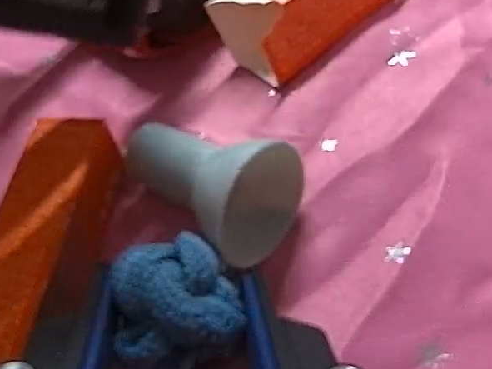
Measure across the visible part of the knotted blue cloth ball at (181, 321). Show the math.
Physical size ≈ 3.1 cm
Endpoints: (119, 257), (215, 357)
Size in the image = √((215 − 119)² + (357 − 257)²) = 139 px
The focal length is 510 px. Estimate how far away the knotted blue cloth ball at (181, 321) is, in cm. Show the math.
Depth = focal length × physical size ÷ size in the image = 510 × 3.1 ÷ 139 = 11.4 cm
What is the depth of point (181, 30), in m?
0.190
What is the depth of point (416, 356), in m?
0.109
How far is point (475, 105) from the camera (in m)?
0.148
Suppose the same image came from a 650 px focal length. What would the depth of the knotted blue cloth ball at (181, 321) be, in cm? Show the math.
Depth = focal length × physical size ÷ size in the image = 650 × 3.1 ÷ 139 = 14.5 cm
